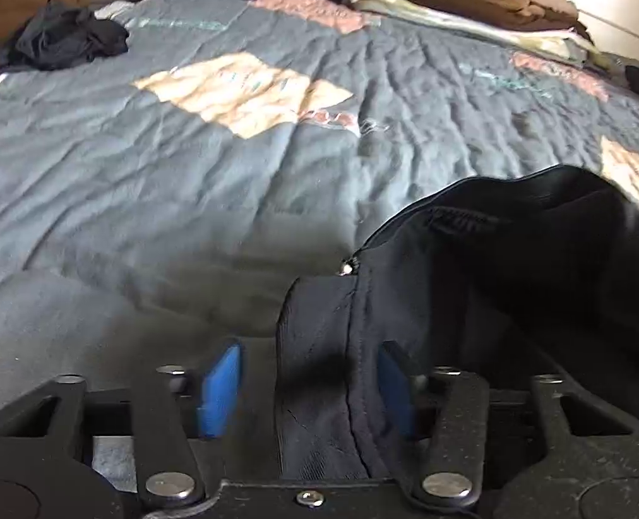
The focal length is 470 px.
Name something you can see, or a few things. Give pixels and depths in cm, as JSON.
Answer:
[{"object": "grey patterned quilt", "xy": [107, 172], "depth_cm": 28.9}]

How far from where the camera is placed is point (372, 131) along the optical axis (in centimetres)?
40.9

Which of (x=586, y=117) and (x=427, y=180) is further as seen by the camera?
(x=586, y=117)

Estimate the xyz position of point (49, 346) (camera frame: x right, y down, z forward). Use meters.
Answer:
(-0.117, 0.039, 0.180)

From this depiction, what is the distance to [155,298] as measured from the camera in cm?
21.4

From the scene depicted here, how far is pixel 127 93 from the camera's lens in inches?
15.63

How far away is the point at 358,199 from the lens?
0.313 meters

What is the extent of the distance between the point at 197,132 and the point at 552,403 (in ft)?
1.083

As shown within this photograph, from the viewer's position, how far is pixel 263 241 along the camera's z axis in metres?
0.262

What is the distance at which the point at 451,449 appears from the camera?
2.79 inches

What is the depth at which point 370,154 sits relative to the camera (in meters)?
0.370

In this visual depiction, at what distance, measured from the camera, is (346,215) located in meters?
0.296

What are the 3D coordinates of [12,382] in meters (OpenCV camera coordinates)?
(-0.126, 0.052, 0.162)

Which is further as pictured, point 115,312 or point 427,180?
point 427,180

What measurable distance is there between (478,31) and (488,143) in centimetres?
60.1

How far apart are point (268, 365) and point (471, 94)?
50.6 centimetres

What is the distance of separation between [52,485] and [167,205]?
23.2 cm

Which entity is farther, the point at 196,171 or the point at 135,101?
the point at 135,101
